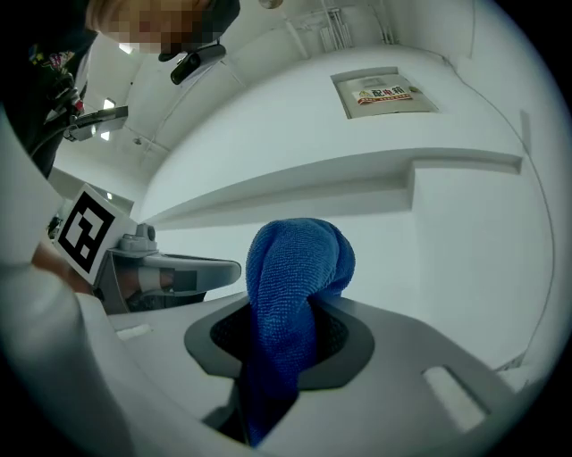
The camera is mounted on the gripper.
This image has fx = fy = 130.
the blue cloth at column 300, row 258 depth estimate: 83 mm.
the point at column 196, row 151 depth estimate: 1123 mm.
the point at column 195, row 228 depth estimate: 1048 mm.
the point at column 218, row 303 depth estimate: 74 mm.
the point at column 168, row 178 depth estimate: 1430 mm.
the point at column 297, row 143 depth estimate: 515 mm.
